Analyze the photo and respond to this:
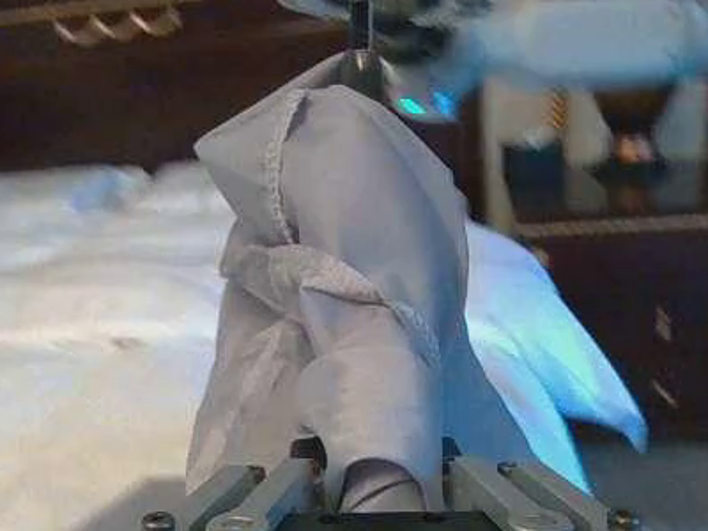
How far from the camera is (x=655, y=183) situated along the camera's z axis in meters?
1.612

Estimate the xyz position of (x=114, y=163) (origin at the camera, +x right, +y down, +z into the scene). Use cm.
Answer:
(-70.1, -29.6, 202.3)

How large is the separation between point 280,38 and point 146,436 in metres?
1.377

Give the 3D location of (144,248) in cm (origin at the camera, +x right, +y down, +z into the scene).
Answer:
(-36.3, -2.9, 119.5)

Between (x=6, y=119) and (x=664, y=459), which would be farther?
(x=6, y=119)

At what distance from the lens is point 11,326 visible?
101.1 centimetres

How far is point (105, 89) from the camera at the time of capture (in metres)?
1.949

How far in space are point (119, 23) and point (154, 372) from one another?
1.349 metres

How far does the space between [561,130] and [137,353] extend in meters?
1.382

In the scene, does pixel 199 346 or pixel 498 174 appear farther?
pixel 498 174

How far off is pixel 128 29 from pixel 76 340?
3.942 ft

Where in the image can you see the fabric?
(328, 285)

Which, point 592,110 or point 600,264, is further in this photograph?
point 592,110

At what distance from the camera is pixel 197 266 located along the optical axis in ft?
3.608

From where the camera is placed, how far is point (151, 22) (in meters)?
1.873

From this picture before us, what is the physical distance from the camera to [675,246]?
143.7 cm

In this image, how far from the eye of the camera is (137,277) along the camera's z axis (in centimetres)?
106.6

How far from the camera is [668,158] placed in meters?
1.868
